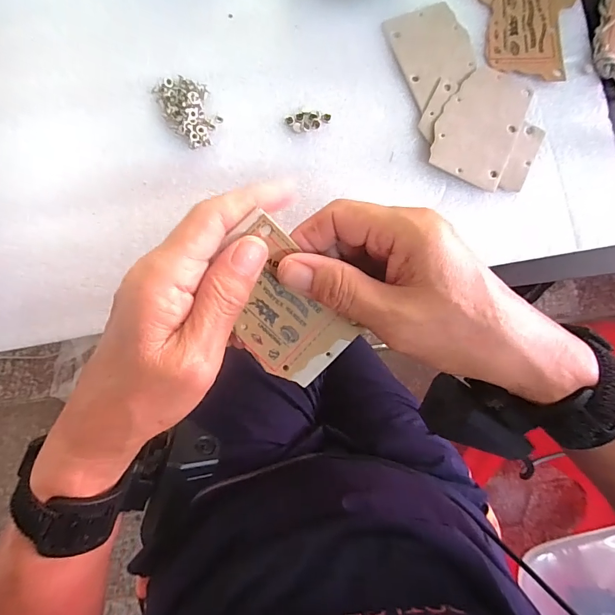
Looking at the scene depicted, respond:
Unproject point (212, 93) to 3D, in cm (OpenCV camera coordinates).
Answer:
(-6.6, -14.9, 26.9)

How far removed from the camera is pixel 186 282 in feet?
0.566

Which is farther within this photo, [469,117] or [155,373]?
[469,117]

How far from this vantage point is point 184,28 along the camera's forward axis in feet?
0.892

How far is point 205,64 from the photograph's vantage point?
27.2 centimetres

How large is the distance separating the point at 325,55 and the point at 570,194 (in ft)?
0.664

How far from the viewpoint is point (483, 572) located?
298 mm

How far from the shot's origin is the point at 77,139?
262mm

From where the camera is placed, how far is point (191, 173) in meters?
0.266

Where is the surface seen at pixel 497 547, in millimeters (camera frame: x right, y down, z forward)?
(167, 210, 360)

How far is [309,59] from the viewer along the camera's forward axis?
276 millimetres

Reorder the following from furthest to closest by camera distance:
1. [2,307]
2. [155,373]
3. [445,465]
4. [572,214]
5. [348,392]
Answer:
1. [348,392]
2. [445,465]
3. [572,214]
4. [2,307]
5. [155,373]

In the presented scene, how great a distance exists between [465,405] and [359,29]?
0.267 m

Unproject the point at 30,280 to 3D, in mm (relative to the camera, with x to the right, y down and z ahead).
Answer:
(-177, -18, 254)

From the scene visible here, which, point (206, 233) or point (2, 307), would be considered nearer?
point (206, 233)

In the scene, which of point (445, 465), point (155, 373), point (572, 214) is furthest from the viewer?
point (445, 465)

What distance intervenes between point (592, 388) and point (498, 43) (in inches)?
9.93

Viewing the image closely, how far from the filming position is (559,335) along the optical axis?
18.2 centimetres

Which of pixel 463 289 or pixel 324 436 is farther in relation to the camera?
pixel 324 436

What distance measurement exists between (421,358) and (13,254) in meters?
0.253

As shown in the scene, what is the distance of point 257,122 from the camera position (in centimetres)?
27.0

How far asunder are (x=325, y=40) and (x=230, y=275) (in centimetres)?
20.8

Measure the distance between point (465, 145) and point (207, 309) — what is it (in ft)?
0.695
